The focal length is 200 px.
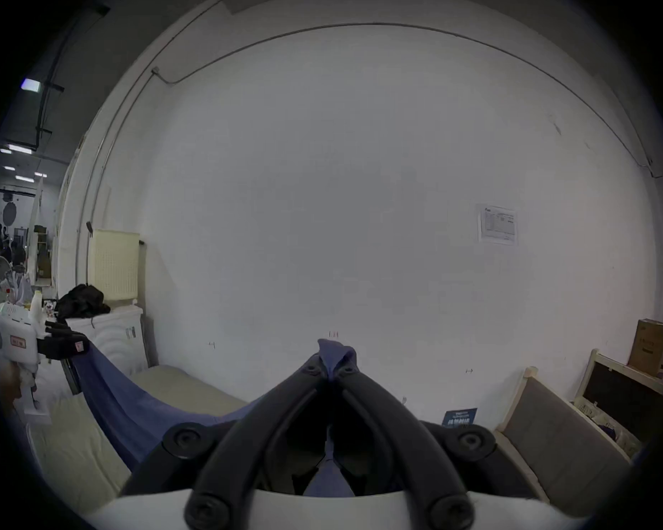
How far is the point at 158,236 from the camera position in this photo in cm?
101.9

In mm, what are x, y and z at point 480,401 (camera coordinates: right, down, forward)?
(700, 638, 636)

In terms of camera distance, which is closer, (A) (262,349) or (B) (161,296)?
(A) (262,349)

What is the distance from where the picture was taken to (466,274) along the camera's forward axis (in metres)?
0.692

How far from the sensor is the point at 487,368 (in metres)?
0.646

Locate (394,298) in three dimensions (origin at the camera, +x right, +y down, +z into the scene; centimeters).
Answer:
(23.9, 12.9, 74.4)

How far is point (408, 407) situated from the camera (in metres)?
0.707

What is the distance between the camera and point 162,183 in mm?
1037

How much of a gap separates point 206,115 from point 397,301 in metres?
1.628

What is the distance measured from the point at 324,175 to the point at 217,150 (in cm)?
69.8

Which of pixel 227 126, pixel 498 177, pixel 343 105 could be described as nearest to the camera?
pixel 498 177

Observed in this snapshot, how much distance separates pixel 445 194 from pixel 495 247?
1.018 ft

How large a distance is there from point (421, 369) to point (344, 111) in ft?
3.969

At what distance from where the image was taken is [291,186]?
32.58 inches

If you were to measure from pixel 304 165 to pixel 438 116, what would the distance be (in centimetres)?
69.9

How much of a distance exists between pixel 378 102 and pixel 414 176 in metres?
0.446

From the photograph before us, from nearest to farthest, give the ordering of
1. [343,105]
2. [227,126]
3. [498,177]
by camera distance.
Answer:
[498,177] < [343,105] < [227,126]

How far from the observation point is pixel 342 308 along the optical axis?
2.548 ft

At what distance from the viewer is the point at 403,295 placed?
73.7 centimetres

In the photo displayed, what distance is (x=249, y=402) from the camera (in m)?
0.840

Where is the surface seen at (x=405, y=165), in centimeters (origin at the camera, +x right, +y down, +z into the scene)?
(30.6, -41.8, 74.7)

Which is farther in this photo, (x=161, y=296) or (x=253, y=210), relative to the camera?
(x=161, y=296)

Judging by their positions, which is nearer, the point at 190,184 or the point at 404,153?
the point at 404,153
